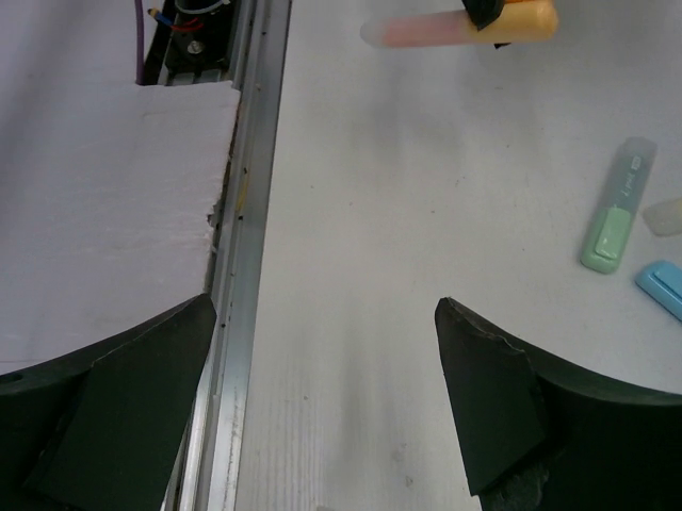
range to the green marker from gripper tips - 0.24 metres
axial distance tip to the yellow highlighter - 0.14 metres
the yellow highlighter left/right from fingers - 0.10 metres right
